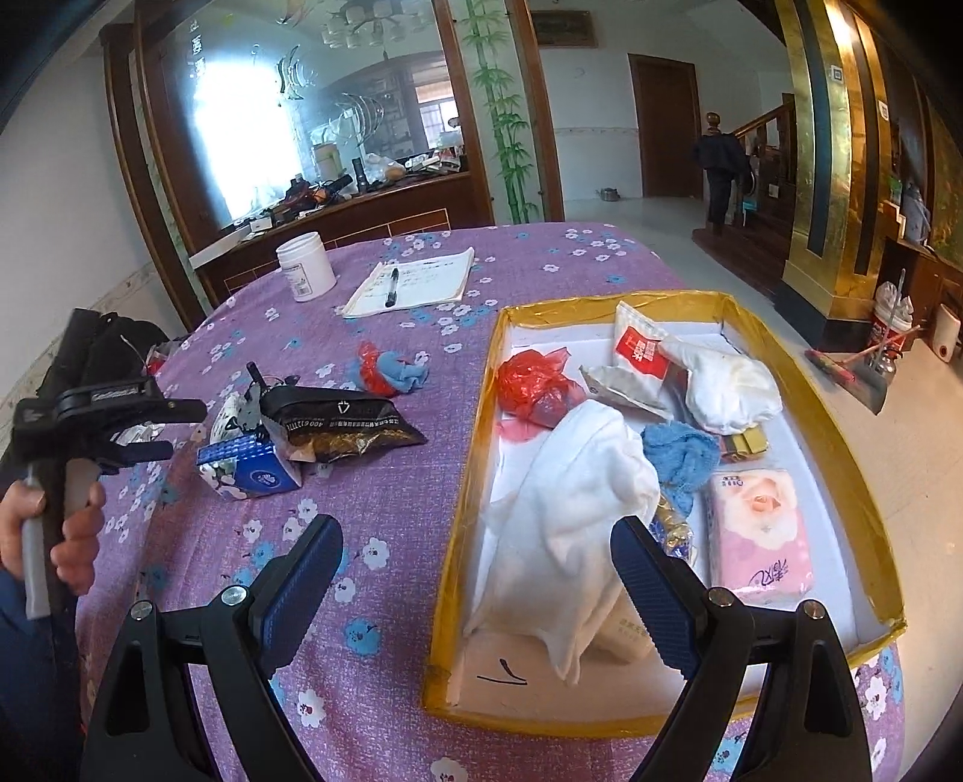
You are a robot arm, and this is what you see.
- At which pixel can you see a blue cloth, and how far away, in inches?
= [681, 452], 6.7in
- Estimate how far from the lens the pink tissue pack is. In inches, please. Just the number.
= 5.5
